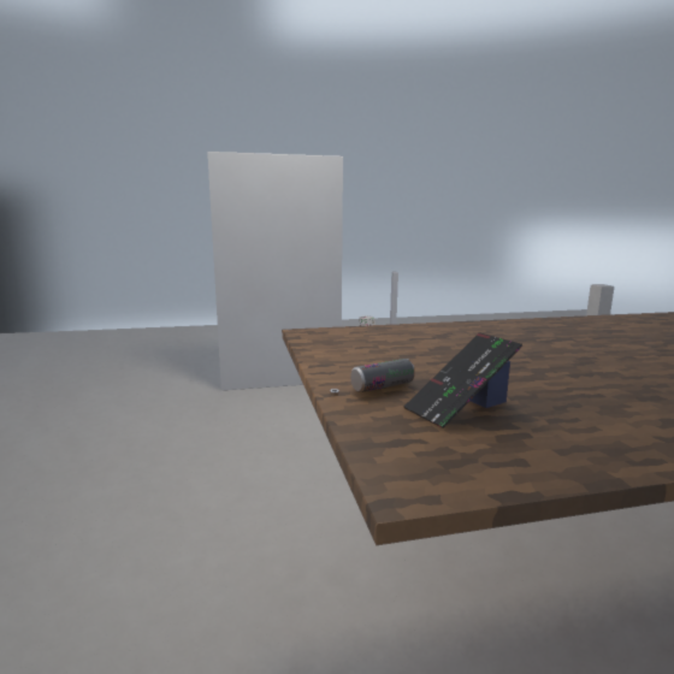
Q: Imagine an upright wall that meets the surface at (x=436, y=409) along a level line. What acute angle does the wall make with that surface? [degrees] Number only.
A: 58
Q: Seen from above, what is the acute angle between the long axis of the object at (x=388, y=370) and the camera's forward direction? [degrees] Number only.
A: 61
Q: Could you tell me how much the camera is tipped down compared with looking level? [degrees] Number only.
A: 14
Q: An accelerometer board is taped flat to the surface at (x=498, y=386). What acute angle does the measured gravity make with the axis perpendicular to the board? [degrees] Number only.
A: 90
